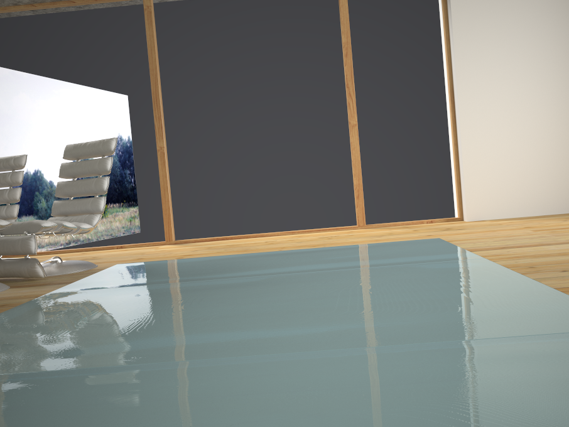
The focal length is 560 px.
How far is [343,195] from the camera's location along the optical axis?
5.38 m

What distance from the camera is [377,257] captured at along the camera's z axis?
338cm

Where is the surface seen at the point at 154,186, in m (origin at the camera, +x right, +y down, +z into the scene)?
(-1.28, -0.27, 5.47)

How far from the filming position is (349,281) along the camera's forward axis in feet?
8.83

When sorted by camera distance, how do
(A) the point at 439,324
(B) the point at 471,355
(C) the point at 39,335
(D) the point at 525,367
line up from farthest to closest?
1. (C) the point at 39,335
2. (A) the point at 439,324
3. (B) the point at 471,355
4. (D) the point at 525,367

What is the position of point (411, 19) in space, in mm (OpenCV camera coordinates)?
(1208, -1855, 5256)

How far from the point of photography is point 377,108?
17.5 ft

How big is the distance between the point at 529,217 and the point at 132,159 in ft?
12.5

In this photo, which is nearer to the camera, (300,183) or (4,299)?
(4,299)

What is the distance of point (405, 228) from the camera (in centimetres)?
502

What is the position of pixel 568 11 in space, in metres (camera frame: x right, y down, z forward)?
(2.61, -1.85, 5.03)

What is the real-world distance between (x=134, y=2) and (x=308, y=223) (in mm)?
2729

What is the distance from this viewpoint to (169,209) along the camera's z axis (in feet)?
17.9

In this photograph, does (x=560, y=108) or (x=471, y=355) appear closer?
(x=471, y=355)

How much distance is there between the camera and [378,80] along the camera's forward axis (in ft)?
17.4

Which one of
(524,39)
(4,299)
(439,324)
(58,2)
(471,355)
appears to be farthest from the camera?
(58,2)

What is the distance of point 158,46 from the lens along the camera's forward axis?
17.7 ft

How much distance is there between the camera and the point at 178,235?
18.0ft

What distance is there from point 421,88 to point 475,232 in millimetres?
1683

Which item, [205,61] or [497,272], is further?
[205,61]

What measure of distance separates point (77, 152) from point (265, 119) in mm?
1789

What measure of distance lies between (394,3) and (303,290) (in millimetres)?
3709

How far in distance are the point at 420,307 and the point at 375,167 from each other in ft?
11.2
